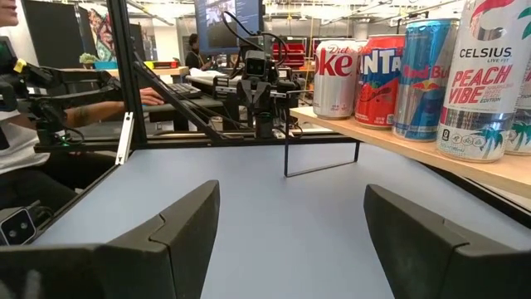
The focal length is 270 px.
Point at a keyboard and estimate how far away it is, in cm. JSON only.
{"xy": [194, 92], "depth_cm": 127.6}
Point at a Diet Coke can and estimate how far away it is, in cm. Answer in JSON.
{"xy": [336, 57], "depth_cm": 40.2}
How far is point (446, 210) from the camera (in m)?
0.458
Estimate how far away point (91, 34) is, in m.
3.076
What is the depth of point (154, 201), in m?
0.473
